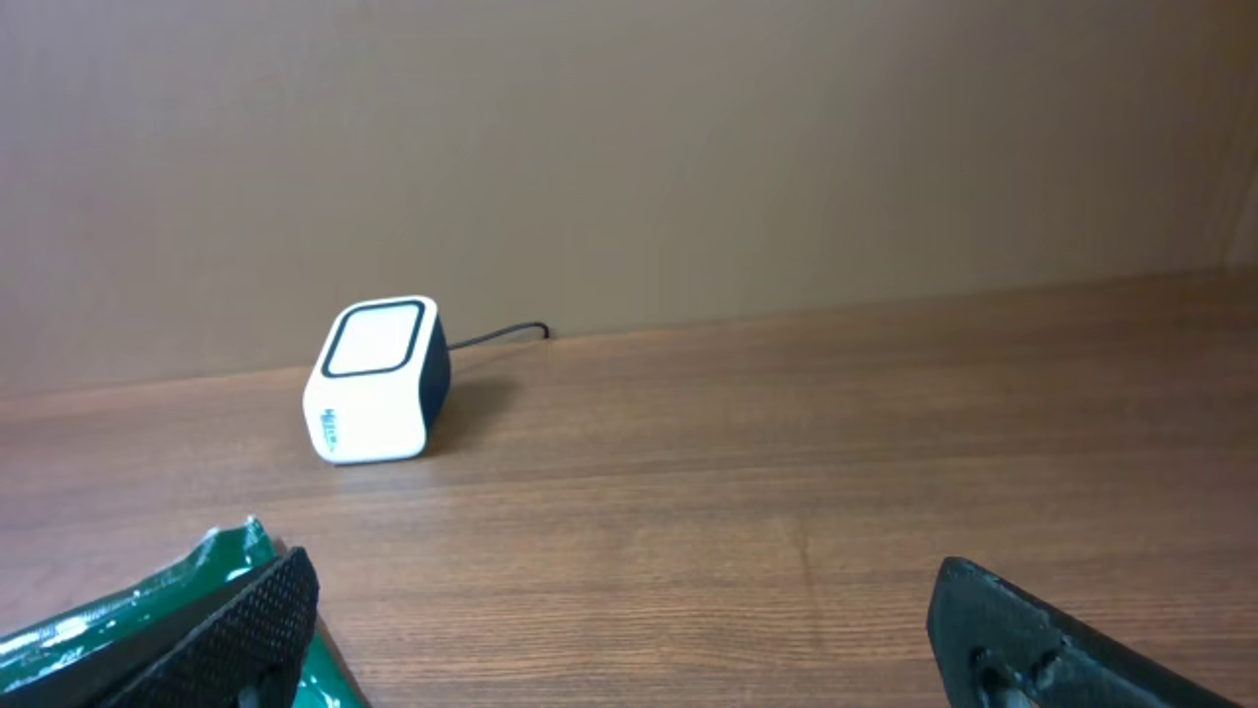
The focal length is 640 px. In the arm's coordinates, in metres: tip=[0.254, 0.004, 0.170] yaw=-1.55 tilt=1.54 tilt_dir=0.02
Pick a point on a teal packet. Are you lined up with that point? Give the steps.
Teal packet: pixel (54, 642)
Spot straight below the gripper: below the image
Offset right in the image: about -0.327 m
Offset up in the image: about 0.162 m
Image right, in the arm's axes = (cos(yaw), sin(yaw)) = (cos(-1.55), sin(-1.55)) = (0.021, -1.000)
Image up, in the arm's axes = (-sin(yaw), cos(yaw)) = (1.000, 0.021)
Move = offset right * image right + offset up * image up = -0.327 * (0.021, -1.000) + 0.162 * (1.000, 0.021) = (0.155, 0.330) m
Target = tip + move = (0.254, 0.004) + (0.155, 0.330) = (0.409, 0.334) m
Length of the move = sqrt(0.155^2 + 0.330^2) = 0.365 m
Lined up (within 0.02 m)? 0.365 >= 0.02, so no
